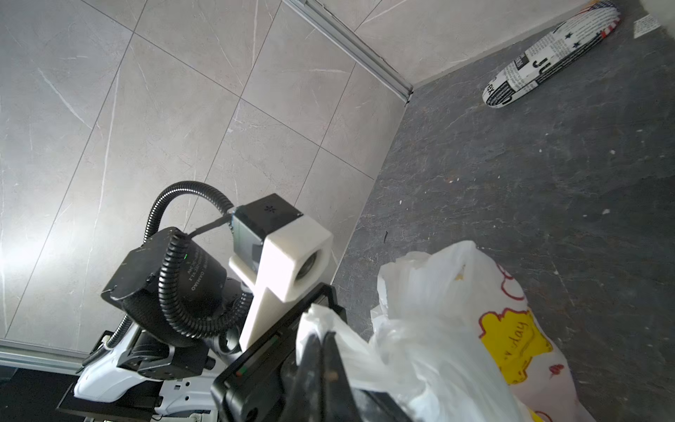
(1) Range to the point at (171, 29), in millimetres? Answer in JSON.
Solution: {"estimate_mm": 548}
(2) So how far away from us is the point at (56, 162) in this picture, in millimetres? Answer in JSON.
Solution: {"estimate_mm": 515}
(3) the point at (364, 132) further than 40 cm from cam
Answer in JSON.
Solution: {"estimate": true}
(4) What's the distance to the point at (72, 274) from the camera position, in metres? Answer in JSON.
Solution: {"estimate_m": 0.552}
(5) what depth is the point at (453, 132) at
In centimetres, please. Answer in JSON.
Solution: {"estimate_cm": 49.8}
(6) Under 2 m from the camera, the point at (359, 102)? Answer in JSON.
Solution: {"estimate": true}
